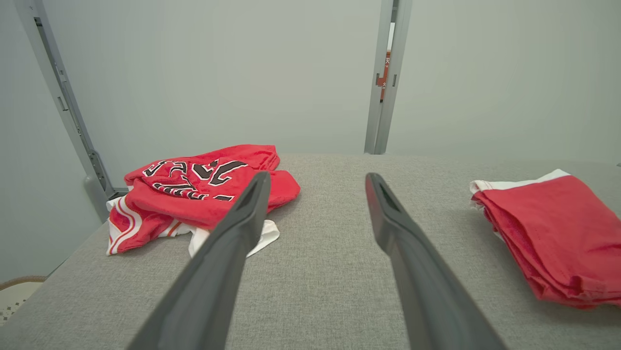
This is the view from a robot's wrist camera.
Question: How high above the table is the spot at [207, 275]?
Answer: 16.0 centimeters

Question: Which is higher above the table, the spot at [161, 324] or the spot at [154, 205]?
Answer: the spot at [161, 324]

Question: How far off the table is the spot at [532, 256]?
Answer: 3.6 centimeters

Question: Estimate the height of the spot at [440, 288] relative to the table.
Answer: 16.1 centimeters

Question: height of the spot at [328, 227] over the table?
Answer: 0.0 centimeters

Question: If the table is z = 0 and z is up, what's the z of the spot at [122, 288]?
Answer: 0.0 centimeters

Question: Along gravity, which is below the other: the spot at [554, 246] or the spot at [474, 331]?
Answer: the spot at [554, 246]

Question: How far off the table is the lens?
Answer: 21.6 centimeters

